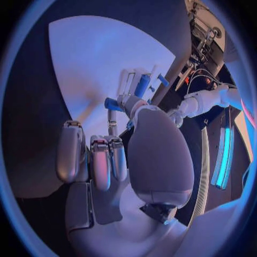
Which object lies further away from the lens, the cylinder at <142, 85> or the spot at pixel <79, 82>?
The cylinder at <142, 85>
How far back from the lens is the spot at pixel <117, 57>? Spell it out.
Ten centimetres
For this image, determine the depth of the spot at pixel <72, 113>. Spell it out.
Eleven centimetres
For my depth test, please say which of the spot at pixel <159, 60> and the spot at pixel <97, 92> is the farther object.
The spot at pixel <159, 60>
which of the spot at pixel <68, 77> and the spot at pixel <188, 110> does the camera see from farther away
The spot at pixel <188, 110>
